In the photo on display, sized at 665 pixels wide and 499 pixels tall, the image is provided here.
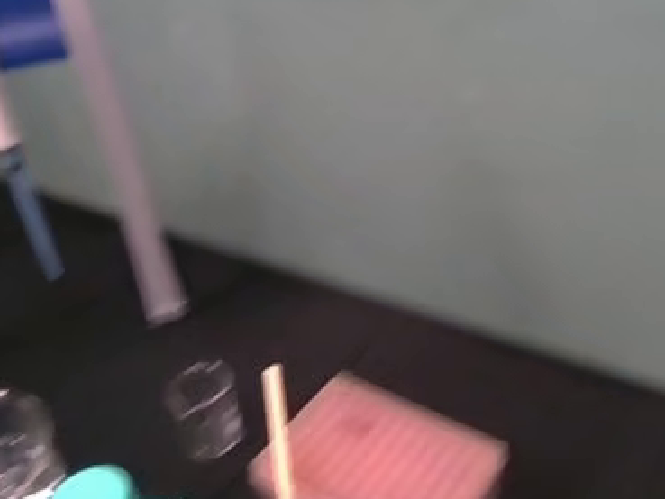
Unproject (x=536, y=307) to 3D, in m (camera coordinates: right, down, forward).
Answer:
(0.249, 0.071, 0.854)

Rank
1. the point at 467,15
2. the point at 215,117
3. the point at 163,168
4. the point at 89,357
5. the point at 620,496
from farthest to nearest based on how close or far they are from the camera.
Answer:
the point at 163,168 → the point at 215,117 → the point at 467,15 → the point at 89,357 → the point at 620,496

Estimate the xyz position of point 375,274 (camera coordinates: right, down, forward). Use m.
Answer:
(0.060, 0.036, 0.978)

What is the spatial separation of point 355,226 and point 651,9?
450 mm

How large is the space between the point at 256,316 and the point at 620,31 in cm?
40.8

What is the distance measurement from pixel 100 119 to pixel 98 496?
0.31m

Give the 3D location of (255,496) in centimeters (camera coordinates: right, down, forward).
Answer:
(-4.8, 15.5, 43.4)

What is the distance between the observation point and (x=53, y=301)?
62.3 cm

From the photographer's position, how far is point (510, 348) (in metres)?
0.52

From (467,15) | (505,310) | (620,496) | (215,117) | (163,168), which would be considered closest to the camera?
(620,496)

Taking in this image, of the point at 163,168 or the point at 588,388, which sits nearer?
the point at 588,388

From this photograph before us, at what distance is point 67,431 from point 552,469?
1.083 feet

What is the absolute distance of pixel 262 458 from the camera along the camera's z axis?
38.8cm

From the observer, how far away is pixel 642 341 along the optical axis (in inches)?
31.21

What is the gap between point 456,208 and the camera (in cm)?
84.3

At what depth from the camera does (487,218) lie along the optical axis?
0.82 m

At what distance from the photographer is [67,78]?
1.12m

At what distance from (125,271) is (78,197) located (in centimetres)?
69.9

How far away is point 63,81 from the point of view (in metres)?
1.13

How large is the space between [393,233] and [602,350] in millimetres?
296

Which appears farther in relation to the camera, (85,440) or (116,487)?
(85,440)

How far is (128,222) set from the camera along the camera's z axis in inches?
21.68

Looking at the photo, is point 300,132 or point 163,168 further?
point 163,168
